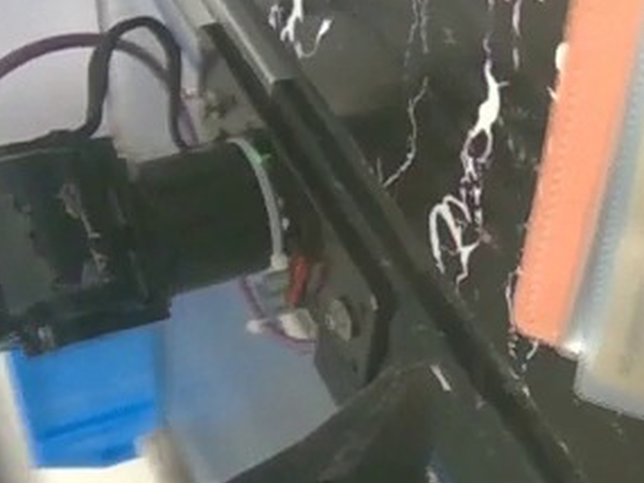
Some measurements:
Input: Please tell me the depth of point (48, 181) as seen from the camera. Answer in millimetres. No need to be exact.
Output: 410 mm
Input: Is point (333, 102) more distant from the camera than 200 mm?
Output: Yep
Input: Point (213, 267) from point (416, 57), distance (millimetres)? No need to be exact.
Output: 165 mm
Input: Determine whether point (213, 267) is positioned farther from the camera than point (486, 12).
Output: Yep
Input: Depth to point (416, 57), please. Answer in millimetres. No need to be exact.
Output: 323 mm
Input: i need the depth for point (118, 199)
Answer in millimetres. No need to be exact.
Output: 424 mm
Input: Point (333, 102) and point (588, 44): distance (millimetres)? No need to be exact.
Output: 243 mm
